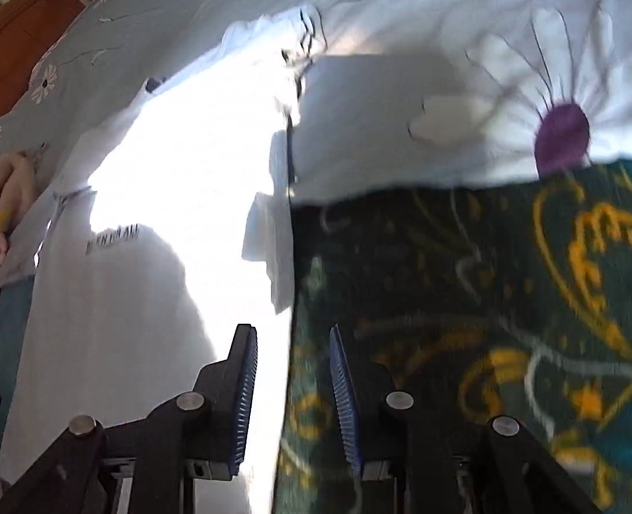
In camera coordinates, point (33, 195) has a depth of forty-seven centimetres.
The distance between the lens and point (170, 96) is thirty-two centimetres.
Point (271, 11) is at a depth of thirty-six centimetres.
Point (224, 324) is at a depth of seventeen centimetres.
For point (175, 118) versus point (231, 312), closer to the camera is point (231, 312).
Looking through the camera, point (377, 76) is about nineteen centimetres away.
